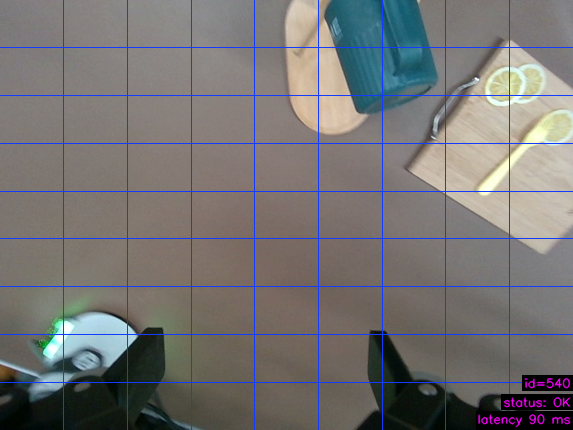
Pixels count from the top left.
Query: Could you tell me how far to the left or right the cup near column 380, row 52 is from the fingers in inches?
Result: right by 3.4
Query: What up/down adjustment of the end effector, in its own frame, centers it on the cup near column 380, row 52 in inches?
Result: up by 7.4
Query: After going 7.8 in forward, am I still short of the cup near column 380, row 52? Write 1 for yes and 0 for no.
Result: 0
